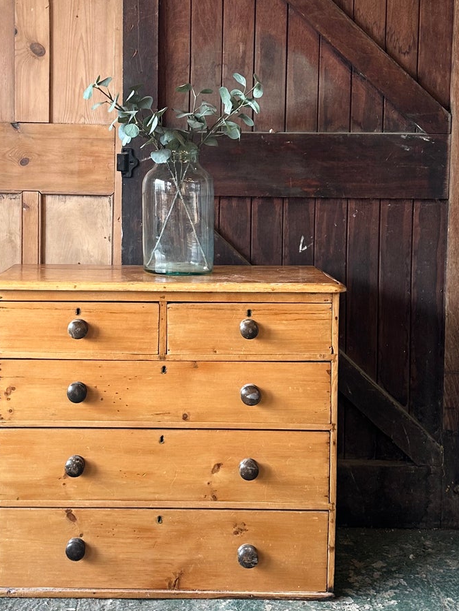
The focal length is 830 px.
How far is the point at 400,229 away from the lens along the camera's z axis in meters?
2.90

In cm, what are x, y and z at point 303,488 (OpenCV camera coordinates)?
(21, 52, 248)

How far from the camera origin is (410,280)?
2.93 metres

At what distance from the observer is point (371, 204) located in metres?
2.88

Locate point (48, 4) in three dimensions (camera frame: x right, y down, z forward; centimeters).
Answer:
(-62, -104, 274)

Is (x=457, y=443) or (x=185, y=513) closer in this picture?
(x=185, y=513)

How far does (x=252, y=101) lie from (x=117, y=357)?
92 cm

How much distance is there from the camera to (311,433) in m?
2.47

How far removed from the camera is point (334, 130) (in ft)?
9.32

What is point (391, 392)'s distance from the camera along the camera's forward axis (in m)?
2.98

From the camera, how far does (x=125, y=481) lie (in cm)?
243

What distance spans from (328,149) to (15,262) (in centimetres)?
115

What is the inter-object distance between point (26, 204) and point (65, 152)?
0.75 ft

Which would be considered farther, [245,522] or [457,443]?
[457,443]

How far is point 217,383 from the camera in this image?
242 cm

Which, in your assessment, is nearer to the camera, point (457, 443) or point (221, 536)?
point (221, 536)

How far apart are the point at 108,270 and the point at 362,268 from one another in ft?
2.90

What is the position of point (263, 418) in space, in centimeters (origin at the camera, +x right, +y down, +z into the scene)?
(9, 32, 244)

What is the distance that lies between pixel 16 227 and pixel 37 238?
87 millimetres

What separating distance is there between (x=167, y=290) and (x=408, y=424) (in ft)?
3.58

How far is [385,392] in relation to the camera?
2.97 meters
